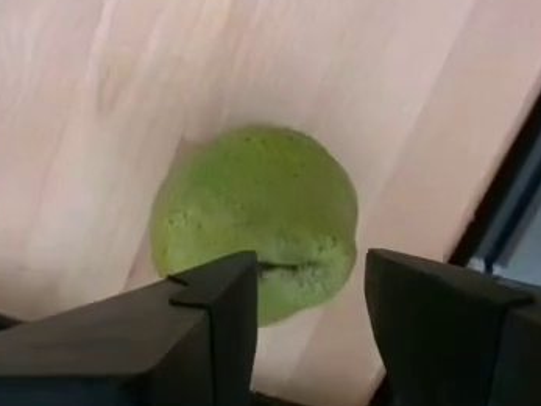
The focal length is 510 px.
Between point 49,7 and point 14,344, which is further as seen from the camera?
point 49,7

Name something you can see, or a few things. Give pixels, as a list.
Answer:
- green pear (258, 216)

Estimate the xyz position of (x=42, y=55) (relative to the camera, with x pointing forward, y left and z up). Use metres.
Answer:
(0.198, 0.091, 0.059)

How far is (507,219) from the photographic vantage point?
0.249 metres

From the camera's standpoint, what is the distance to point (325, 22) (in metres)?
0.207

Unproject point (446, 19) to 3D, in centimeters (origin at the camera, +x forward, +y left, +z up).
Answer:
(21.3, -7.5, 7.8)

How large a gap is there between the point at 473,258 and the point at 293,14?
5.76 inches

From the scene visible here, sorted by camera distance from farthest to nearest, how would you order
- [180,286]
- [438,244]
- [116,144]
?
[438,244]
[116,144]
[180,286]

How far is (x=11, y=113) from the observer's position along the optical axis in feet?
0.670

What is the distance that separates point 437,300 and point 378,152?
15.9 centimetres

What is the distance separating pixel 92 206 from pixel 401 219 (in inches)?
5.67

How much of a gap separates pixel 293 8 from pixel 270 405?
195 millimetres

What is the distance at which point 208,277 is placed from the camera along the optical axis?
8.3cm

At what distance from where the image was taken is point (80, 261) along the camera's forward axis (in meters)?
0.232

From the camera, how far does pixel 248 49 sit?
20.7cm

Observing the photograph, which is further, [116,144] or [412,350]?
[116,144]

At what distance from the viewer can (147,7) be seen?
19.6 centimetres

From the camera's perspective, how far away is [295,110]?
21.9cm
